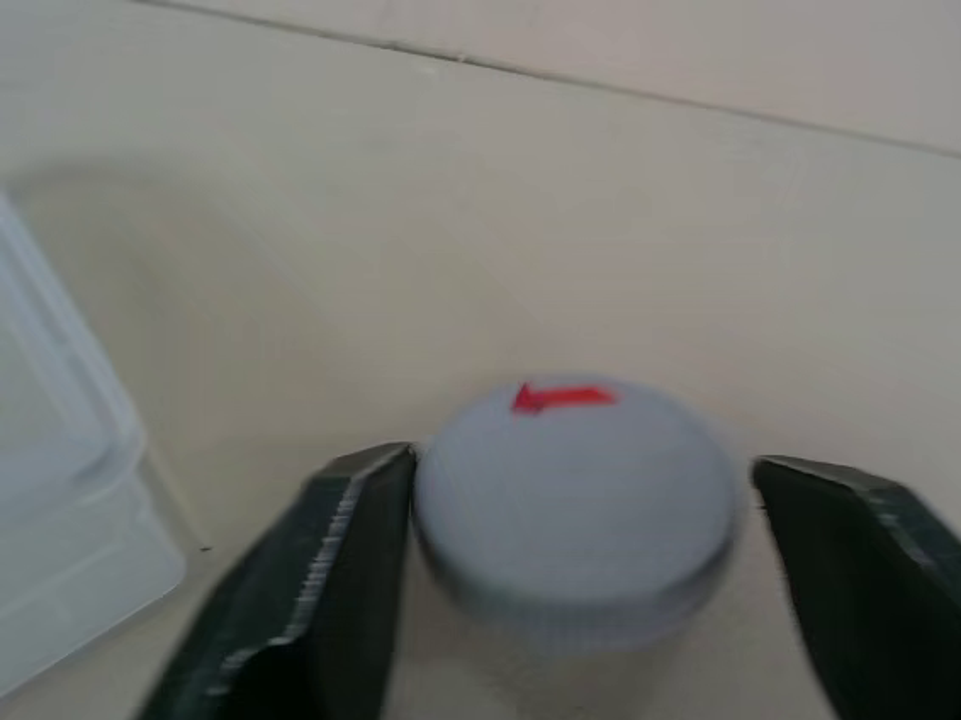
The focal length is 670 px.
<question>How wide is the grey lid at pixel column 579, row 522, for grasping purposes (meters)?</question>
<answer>Around 0.044 m across.</answer>
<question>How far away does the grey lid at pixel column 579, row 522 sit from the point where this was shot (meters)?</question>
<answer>Approximately 0.088 m.</answer>
